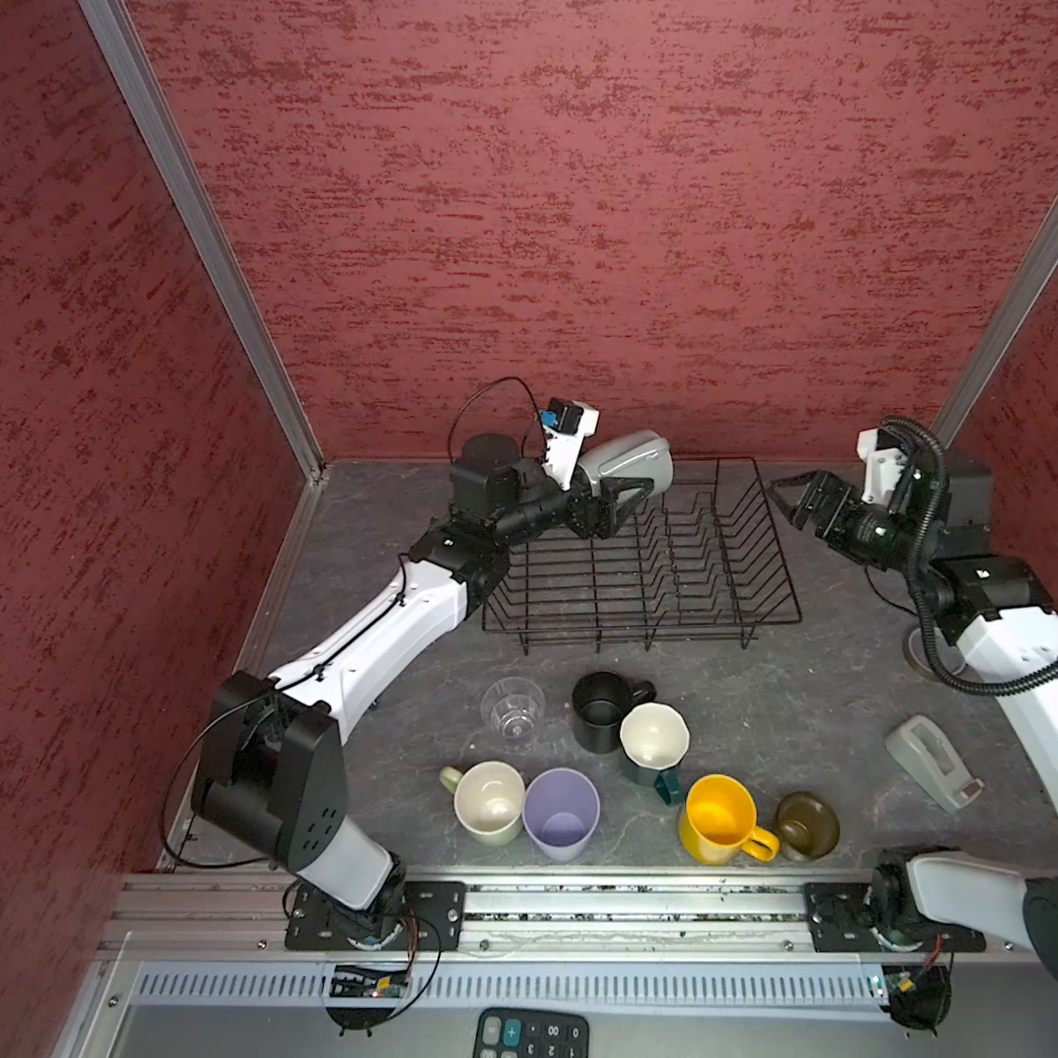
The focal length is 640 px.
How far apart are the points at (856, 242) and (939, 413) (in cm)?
40.9
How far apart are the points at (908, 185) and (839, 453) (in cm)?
51.3
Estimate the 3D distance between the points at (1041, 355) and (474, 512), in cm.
90.2
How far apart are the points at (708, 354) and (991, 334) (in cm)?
45.1
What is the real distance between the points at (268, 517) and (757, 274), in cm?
90.9
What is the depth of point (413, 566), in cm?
59.2
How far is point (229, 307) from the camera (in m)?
0.98
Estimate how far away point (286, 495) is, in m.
1.19
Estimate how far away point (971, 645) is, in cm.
52.6
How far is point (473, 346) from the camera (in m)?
1.07
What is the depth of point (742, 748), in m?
0.89
